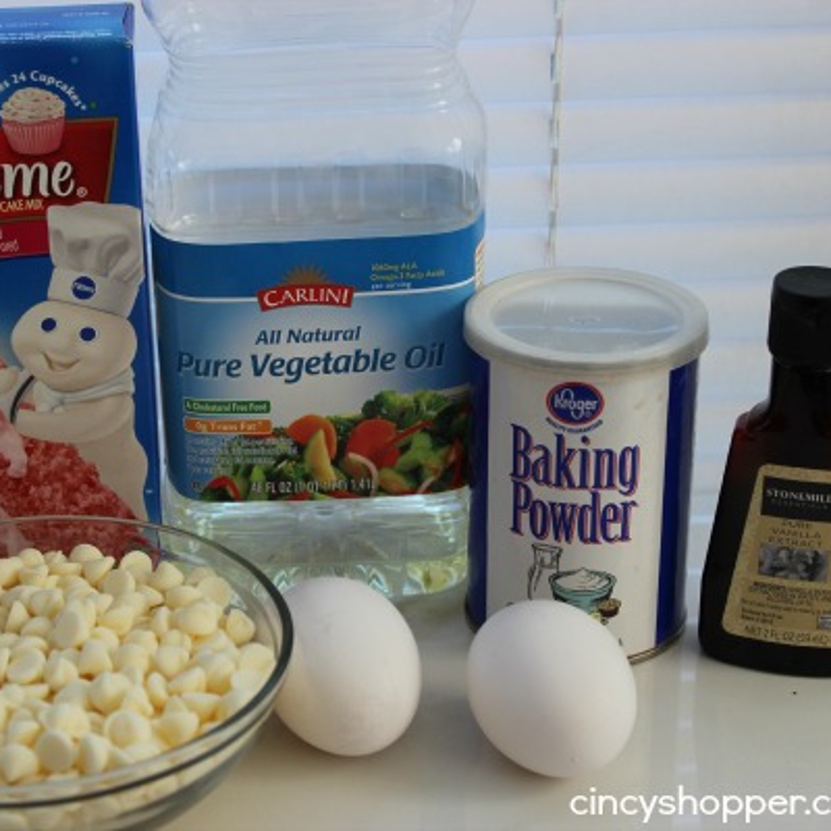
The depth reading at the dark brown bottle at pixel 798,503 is thirty-three inches.
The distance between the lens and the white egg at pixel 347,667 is thirty-two inches.
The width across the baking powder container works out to three inches.
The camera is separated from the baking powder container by thirty-three inches.
